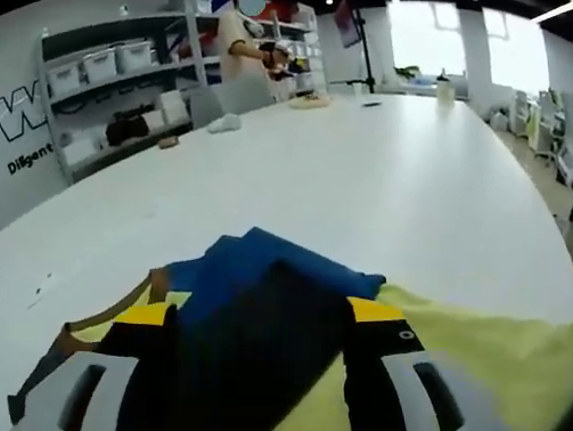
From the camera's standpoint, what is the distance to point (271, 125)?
79.4 cm

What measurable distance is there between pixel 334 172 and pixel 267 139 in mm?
311

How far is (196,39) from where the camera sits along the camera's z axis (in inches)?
69.38

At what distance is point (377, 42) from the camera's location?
4.123 metres

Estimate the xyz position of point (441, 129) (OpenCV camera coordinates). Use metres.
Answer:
(0.464, -0.237, 0.572)

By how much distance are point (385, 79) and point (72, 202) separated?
11.772 feet

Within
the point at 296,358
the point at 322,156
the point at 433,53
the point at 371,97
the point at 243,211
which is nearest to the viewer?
the point at 296,358

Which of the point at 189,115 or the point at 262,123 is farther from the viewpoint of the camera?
the point at 189,115

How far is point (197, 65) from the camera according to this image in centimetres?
185.5

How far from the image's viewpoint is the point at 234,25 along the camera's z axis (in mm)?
1105

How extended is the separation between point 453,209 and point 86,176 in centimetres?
248.7

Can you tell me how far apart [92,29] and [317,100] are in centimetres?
190.0

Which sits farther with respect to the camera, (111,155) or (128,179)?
(111,155)

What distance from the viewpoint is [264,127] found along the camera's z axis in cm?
79.7

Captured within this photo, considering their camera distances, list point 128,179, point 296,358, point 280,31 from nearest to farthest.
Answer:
point 296,358, point 128,179, point 280,31

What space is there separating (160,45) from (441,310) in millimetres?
3108

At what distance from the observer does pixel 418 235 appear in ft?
0.755

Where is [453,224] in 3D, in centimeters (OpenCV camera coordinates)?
(19.6, 1.4, 23.3)

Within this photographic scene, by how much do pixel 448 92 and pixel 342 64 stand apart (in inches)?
164.27

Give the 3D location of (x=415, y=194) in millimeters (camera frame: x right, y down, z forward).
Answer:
(179, -25, 300)

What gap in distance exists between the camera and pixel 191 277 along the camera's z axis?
20.7cm

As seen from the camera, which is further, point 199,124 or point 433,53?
point 433,53

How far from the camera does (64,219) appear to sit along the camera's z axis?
36.8 centimetres
